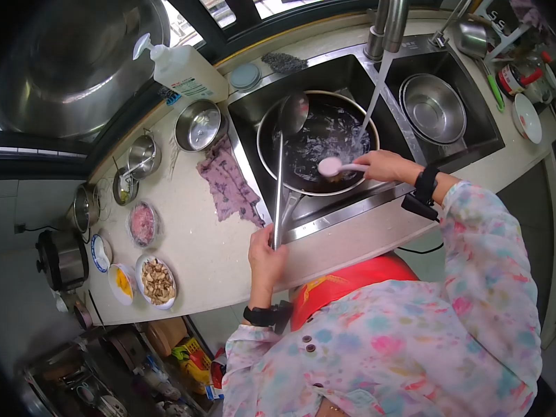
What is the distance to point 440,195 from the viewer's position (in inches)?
10.21

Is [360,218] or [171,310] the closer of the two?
[360,218]

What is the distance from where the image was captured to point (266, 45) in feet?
1.407

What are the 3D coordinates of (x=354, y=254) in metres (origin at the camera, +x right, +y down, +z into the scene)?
(0.167, 0.099, 0.438)

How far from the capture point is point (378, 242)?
1.395ft

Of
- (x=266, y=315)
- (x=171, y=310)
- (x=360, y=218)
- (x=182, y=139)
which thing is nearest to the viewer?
(x=266, y=315)

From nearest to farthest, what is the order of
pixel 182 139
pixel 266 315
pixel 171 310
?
pixel 266 315
pixel 182 139
pixel 171 310

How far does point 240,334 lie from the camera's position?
0.334 meters

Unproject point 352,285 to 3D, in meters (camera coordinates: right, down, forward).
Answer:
(0.127, 0.132, 0.332)

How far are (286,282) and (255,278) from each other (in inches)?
4.62

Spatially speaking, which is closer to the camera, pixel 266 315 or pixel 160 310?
pixel 266 315

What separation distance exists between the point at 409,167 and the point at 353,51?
35.5 centimetres

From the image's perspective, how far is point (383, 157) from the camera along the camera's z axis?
0.346 meters

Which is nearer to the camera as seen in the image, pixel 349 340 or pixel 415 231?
pixel 349 340

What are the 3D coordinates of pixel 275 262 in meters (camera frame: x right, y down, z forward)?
(-0.005, 0.100, 0.386)

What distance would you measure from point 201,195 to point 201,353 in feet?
4.897

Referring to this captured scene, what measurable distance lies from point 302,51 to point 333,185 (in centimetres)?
37.7

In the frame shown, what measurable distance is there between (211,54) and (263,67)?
14.3 cm

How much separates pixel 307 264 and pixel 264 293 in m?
0.132

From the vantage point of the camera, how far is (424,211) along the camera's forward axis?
11.85 inches

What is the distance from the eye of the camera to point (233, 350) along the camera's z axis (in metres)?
0.332

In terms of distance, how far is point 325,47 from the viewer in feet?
1.401

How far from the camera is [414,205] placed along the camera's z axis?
1.041 ft
